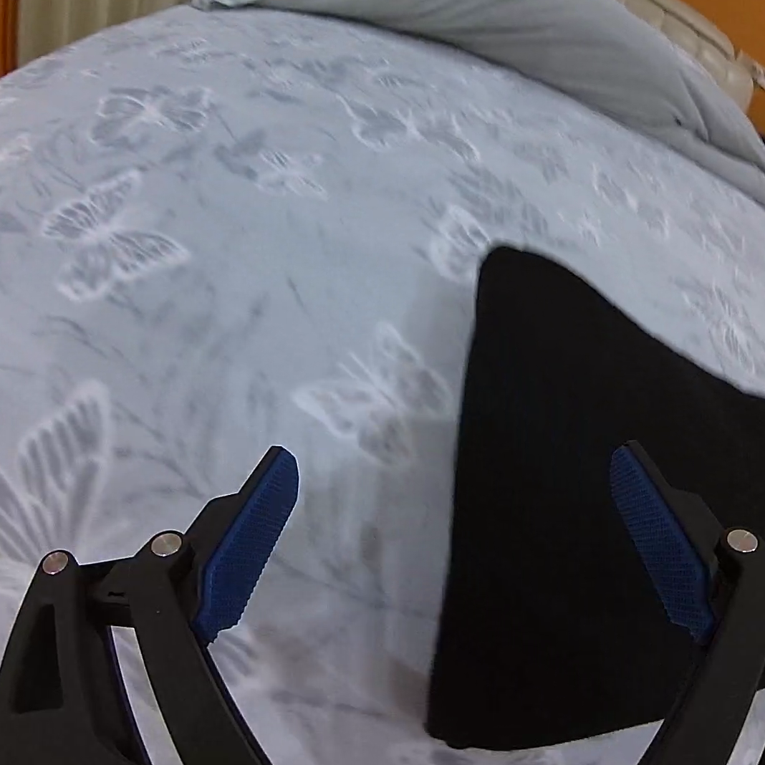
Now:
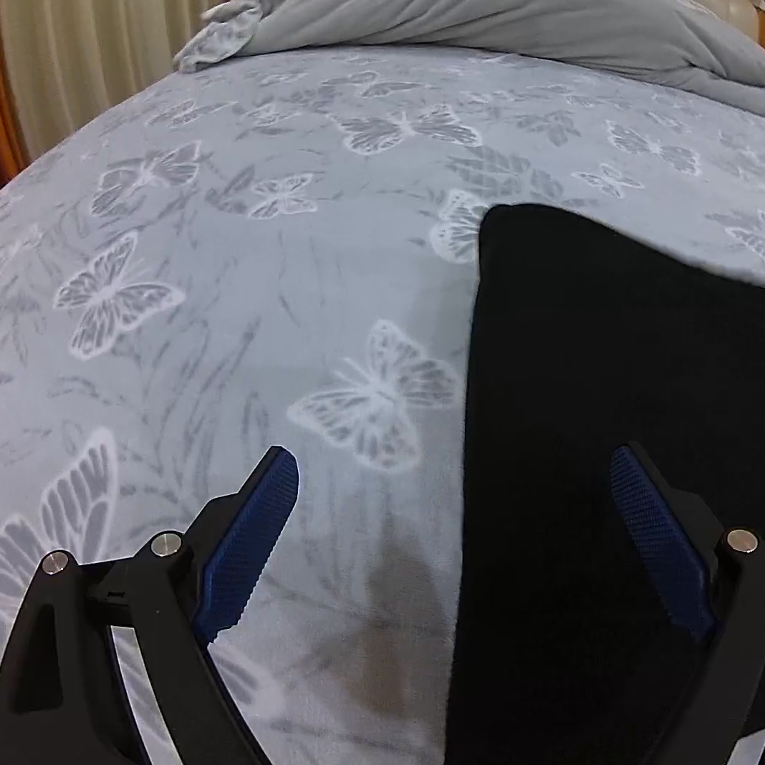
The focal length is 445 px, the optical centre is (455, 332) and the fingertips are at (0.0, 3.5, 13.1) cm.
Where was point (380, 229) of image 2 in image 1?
[384, 230]
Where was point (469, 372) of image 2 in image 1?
[465, 391]
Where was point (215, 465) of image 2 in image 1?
[220, 439]
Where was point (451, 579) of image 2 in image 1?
[439, 570]
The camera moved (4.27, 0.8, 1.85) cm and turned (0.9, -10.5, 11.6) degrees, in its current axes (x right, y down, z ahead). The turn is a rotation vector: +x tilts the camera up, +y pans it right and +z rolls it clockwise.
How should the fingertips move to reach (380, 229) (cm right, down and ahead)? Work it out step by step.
In image 1: (384, 230)
Lens distortion: small
With the camera's turn undone = (384, 230) rotated by (-0.9, 10.5, -11.6) degrees = (448, 247)
Disparity in x = 448 - 380 = 68 px
Pixels from centre = 448 - 455 = -7 px
Depth = (focal length * move right - pixels from centre * move ahead) / disparity = (445 * 4.27 - (-7) * 1.85) / 68 = (1900.15 - (-12.95)) / 68 = 1913.1 / 68 = 28.1 cm
Right of the camera ~ -4.9 cm
Down from the camera ~ -6.7 cm
From the fingertips = (right, down, depth) - fingertips = (-4.9, -6.7, 28.1) - (0.0, 3.5, 13.1) = (-4.9, -10.2, 15.0) cm
Would closing now pinch that exact spot? no
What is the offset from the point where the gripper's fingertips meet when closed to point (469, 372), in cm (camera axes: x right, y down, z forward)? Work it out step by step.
In image 1: (465, 391)
Lens distortion: small
With the camera's turn undone = (465, 391) rotated by (-0.9, 10.5, -11.6) degrees = (560, 388)
Disparity in x = 560 - 469 = 91 px
Pixels from centre = 560 - 455 = 105 px
Depth = (focal length * move right - pixels from centre * move ahead) / disparity = (445 * 4.27 - 105 * 1.85) / 91 = (1900.15 - 194.25) / 91 = 1705.9 / 91 = 18.7 cm
Right of the camera = (x - centre x) * depth / focal length = (469 - 455) * 18.7 / 445 = 0.6 cm
Down from the camera = (y - centre y) * depth / focal length = (372 - 332) * 18.7 / 445 = 1.7 cm
From the fingertips = (right, down, depth) - fingertips = (0.6, 1.7, 18.7) - (0.0, 3.5, 13.1) = (0.6, -1.8, 5.6) cm
Would closing now pinch that exact spot? no
